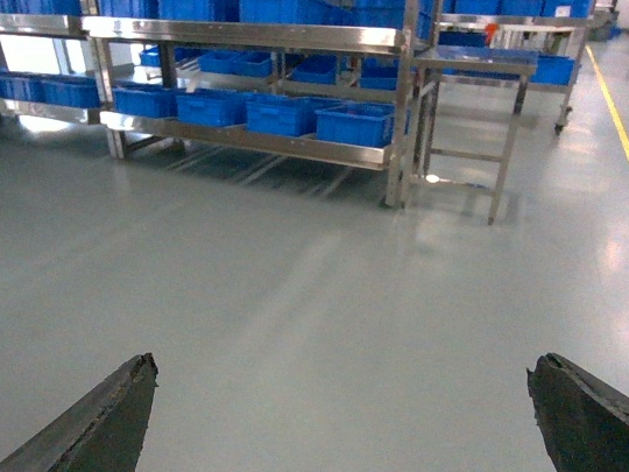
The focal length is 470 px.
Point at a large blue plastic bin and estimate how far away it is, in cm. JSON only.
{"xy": [351, 125], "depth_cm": 235.4}
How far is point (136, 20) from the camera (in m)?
2.546
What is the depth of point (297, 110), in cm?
248.5
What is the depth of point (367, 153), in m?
2.351
